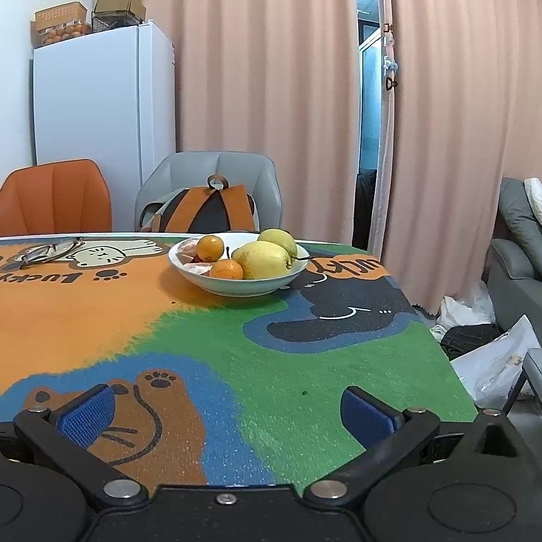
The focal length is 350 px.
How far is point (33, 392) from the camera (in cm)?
28.6
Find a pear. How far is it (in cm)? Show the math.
Pixel: (262, 258)
Opposite edges: (235, 261), (290, 258)
Apparent size = √((290 − 235)² + (261 − 258)²) = 55 px
Actual size ≈ 7.2 cm
Depth = focal length × actual size / apparent size = 350 × 7.2 / 55 = 45.8 cm
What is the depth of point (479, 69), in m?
1.193
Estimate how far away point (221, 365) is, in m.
0.334
